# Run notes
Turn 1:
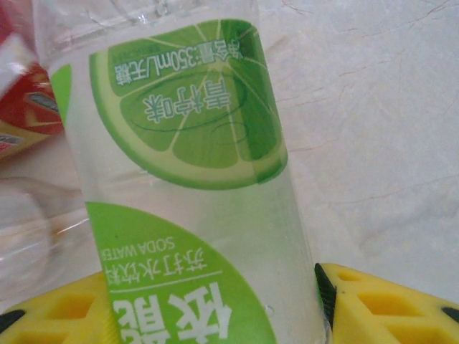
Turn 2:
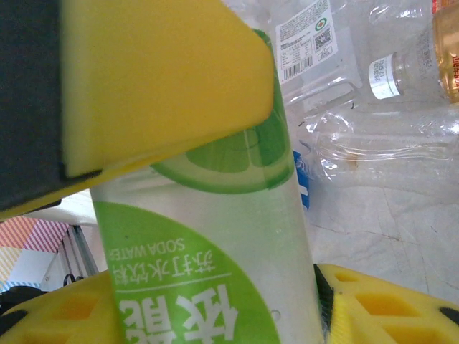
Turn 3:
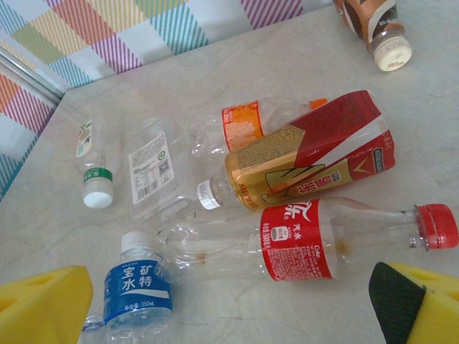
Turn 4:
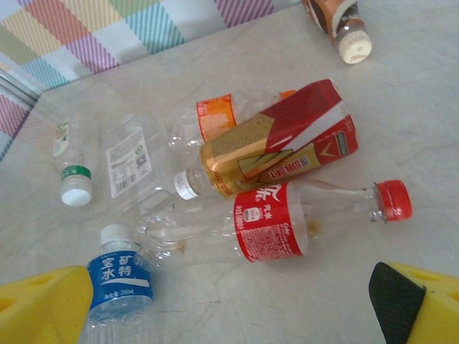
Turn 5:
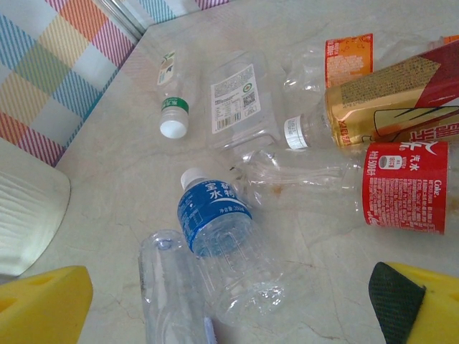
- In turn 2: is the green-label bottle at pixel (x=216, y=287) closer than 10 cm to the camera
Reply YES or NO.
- YES.
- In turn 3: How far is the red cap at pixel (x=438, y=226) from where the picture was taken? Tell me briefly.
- Roughly 18.1 cm.
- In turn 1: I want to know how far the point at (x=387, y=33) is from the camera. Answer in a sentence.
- It's about 16.3 cm away.
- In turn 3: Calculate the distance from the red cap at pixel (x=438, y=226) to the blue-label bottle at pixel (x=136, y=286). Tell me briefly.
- approx 24.2 cm
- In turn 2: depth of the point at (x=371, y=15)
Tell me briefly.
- Roughly 22.8 cm.
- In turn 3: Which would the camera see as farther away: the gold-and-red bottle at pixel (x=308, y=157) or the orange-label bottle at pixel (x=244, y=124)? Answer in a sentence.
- The orange-label bottle lies farther out.
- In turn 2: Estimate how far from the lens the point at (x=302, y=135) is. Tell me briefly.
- 28.9 cm from the camera.
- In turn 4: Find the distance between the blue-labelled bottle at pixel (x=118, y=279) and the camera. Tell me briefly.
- 25.8 cm, roughly.
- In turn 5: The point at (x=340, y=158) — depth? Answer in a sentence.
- The camera is 22.2 cm from the point at (x=340, y=158).
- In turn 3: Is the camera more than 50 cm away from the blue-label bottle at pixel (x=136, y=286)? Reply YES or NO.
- NO.
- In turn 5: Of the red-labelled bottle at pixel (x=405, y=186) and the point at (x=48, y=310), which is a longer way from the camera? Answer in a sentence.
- The red-labelled bottle at pixel (x=405, y=186) lies farther out.
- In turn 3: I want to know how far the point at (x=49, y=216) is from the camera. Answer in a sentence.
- It's about 49.4 cm away.
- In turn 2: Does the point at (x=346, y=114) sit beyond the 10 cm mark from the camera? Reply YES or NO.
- YES.
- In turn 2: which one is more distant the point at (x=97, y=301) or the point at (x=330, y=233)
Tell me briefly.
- Probably the point at (x=330, y=233).
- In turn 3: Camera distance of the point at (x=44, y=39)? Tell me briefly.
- Depth: 60.8 cm.
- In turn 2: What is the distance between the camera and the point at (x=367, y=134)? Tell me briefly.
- Roughly 24.4 cm from the viewpoint.
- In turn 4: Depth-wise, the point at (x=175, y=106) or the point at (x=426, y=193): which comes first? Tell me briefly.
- The point at (x=426, y=193), I think.
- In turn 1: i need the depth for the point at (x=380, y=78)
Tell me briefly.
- 16.1 cm from the camera.
